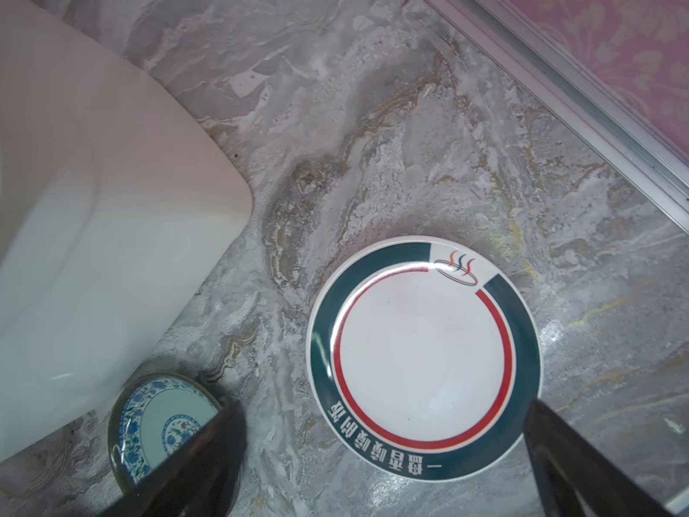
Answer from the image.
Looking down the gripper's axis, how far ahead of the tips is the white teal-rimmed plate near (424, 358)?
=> 116 millimeters
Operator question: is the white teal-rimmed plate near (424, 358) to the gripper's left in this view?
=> no
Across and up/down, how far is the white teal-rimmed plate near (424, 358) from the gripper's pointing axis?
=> 37 millimeters right, 95 millimeters down
